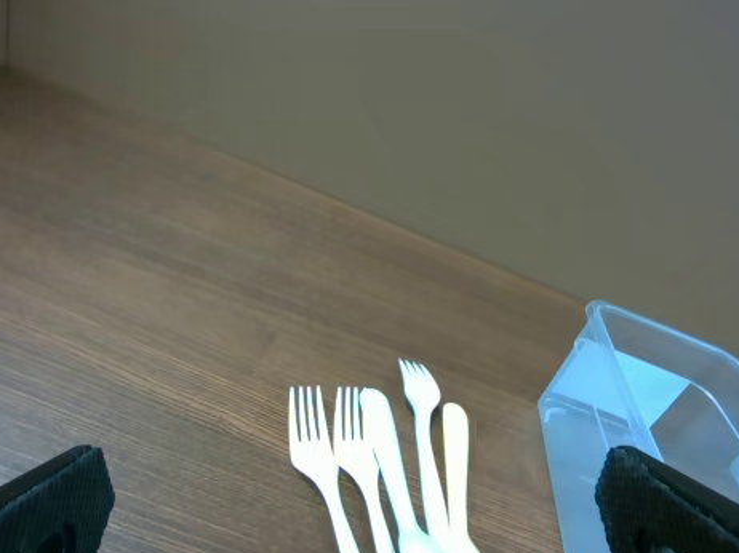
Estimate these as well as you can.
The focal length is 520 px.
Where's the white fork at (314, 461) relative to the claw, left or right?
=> left
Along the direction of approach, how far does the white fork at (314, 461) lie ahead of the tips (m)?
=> 0.157 m
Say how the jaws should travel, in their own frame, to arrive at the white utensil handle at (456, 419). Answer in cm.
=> right 6.9 cm, then down 17.4 cm, then forward 21.9 cm
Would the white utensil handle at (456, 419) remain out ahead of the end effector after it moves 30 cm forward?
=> no
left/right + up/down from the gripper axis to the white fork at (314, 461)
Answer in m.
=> left 0.026 m, then down 0.153 m
